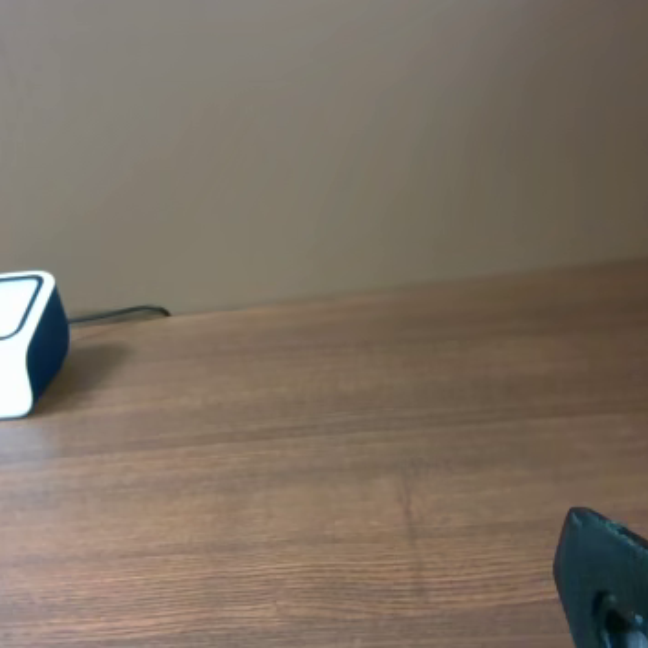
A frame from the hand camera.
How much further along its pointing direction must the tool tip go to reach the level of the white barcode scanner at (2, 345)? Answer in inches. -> 14.0
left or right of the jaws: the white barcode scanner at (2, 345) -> left
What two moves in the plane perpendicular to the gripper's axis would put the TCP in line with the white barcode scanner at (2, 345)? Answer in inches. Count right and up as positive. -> [-8.7, -5.9]
